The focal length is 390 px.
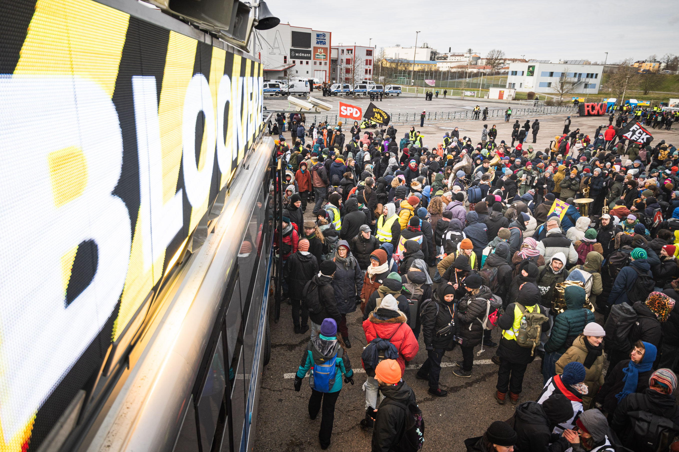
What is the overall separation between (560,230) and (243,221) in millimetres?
6338

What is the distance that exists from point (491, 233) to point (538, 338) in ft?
11.1

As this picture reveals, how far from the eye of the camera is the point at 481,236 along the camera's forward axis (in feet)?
25.4

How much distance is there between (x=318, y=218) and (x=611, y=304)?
5609 mm

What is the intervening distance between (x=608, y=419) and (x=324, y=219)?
523 centimetres

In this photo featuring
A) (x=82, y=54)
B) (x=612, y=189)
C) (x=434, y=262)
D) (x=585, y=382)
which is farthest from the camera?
(x=612, y=189)

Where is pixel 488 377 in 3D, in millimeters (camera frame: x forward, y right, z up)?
(6098, 2317, -2370)

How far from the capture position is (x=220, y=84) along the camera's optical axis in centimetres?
263

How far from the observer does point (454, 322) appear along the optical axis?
5512mm

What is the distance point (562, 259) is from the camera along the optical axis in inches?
245

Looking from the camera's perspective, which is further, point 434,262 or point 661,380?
point 434,262

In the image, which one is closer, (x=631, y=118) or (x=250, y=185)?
(x=250, y=185)

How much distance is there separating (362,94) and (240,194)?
57.1m

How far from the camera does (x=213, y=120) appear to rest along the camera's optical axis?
245cm

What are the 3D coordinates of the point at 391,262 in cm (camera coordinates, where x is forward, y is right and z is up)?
(680, 90, -63)

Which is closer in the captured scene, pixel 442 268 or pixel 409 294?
pixel 409 294

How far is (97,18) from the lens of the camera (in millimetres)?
1051

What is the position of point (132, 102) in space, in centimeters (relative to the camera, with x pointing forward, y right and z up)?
(127, -67, 40)

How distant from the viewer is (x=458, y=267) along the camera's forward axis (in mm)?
5867

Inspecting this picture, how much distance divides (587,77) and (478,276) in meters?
93.0

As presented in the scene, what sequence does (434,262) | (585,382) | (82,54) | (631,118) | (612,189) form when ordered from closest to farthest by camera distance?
1. (82,54)
2. (585,382)
3. (434,262)
4. (612,189)
5. (631,118)

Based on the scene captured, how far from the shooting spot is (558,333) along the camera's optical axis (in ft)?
17.3

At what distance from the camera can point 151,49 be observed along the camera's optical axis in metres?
1.40
